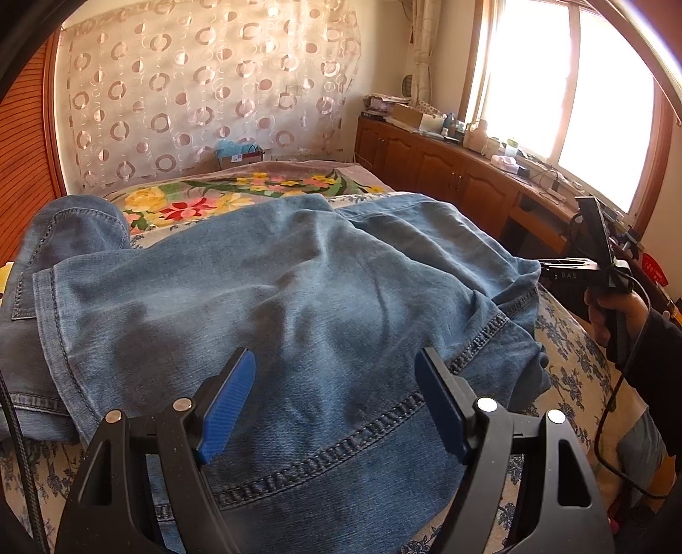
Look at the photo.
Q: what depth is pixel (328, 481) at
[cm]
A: About 9.0 cm.
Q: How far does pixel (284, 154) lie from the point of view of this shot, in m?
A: About 1.769 m.
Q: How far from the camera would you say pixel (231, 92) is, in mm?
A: About 1317 mm.
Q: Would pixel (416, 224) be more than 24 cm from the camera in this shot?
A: Yep.
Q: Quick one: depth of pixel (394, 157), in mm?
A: About 1643 mm.
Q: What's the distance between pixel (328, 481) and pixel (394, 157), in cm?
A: About 188.4 cm.
